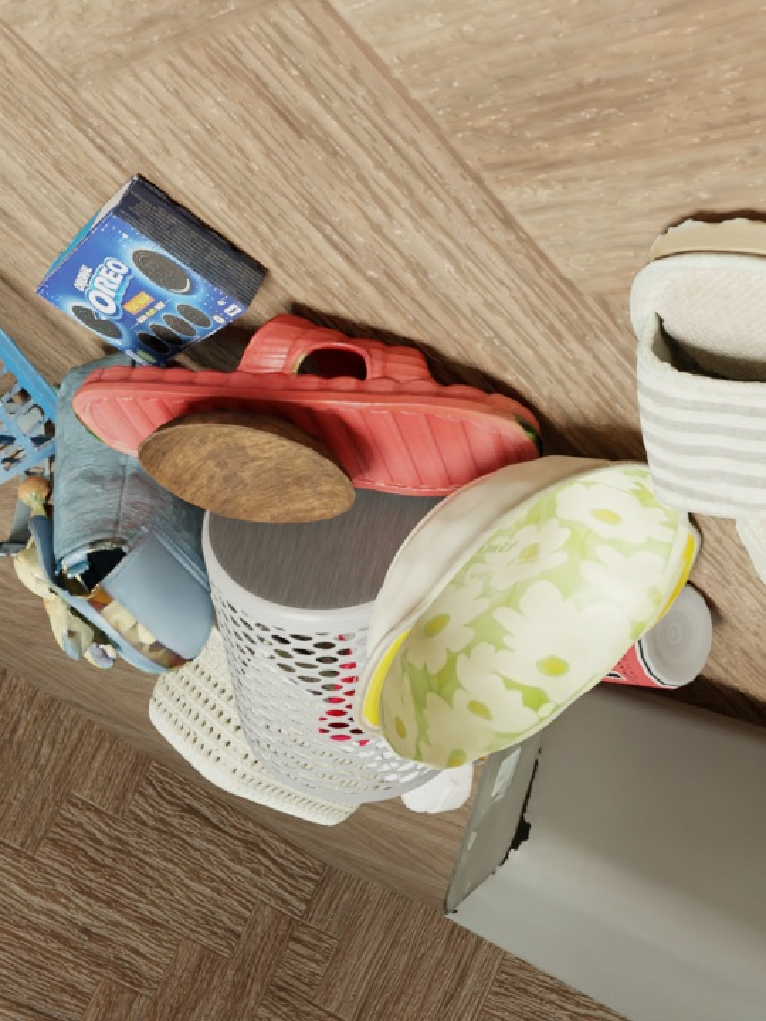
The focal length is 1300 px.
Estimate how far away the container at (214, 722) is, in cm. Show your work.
Edges: (205, 643), (346, 820)
True size parallel to the image plane ~ 20.3 cm
Size in pixels = sqrt((346 - 205)**2 + (820 - 643)**2) = 226 px
Distance from the camera = focal length * true size / size in pixels = 1300 * 20.3 / 226 = 116.8 cm
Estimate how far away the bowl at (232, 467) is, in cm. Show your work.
Edges: (137, 459), (348, 478)
True size parallel to the image plane ~ 10.7 cm
Size in pixels = sqrt((348 - 137)**2 + (478 - 459)**2) = 212 px
Distance from the camera = focal length * true size / size in pixels = 1300 * 10.7 / 212 = 65.6 cm
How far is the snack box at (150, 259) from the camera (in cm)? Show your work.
Edges: (84, 226), (221, 328)
True size parallel to the image plane ~ 9.0 cm
Size in pixels = sqrt((221 - 84)**2 + (328 - 226)**2) = 171 px
Distance from the camera = focal length * true size / size in pixels = 1300 * 9.0 / 171 = 68.4 cm
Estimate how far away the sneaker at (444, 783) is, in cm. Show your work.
Edges: (365, 670), (449, 812)
True size parallel to the image plane ~ 12.1 cm
Size in pixels = sqrt((449 - 365)**2 + (812 - 670)**2) = 165 px
Distance from the camera = focal length * true size / size in pixels = 1300 * 12.1 / 165 = 95.3 cm
